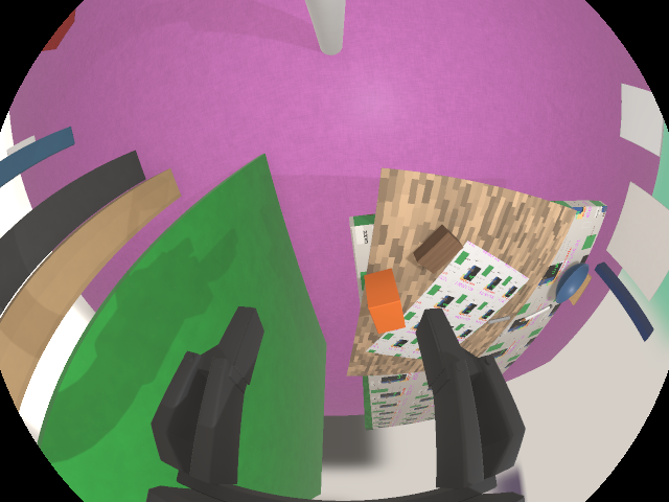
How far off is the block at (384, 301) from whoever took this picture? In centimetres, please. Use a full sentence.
The block at (384, 301) sits 24.6 cm from the camera.

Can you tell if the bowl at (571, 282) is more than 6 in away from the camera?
yes

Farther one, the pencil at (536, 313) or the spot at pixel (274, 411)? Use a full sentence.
Given the pencil at (536, 313) and the spot at pixel (274, 411), the farther one from the lens is the spot at pixel (274, 411).

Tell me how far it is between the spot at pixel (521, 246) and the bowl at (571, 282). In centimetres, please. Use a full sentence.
The Euclidean distance from the spot at pixel (521, 246) to the bowl at (571, 282) measures 29.2 cm.

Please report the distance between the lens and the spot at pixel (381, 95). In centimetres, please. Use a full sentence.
The camera is separated from the spot at pixel (381, 95) by 74.0 cm.

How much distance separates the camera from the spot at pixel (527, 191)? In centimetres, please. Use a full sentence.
The spot at pixel (527, 191) has a depth from the camera of 93.1 cm.

